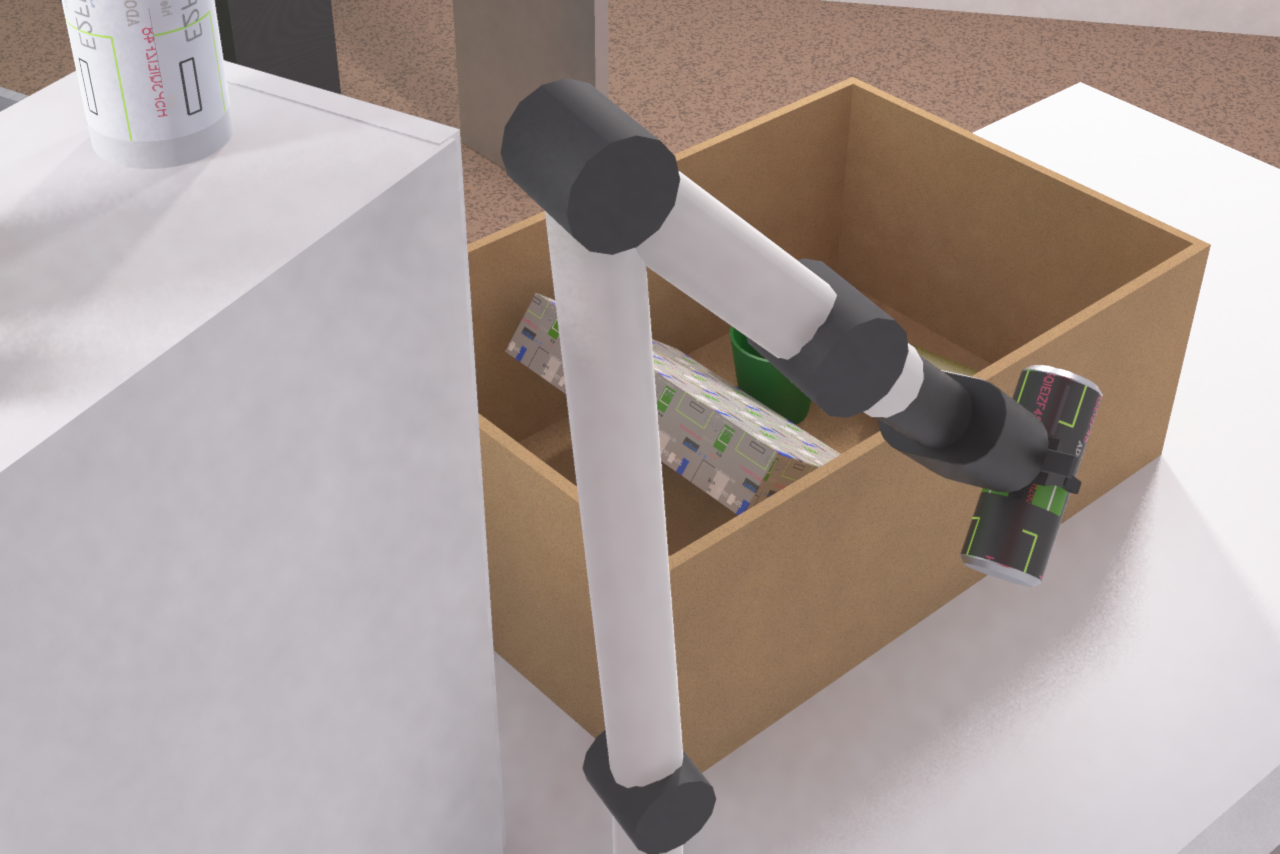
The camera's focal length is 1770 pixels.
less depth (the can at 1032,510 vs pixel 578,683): the can at 1032,510
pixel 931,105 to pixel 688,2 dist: 0.77 m
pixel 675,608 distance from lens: 1.16 m
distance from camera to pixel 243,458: 0.81 m
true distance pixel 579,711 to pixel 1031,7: 3.47 m
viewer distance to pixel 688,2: 4.46 m
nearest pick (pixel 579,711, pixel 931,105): pixel 579,711
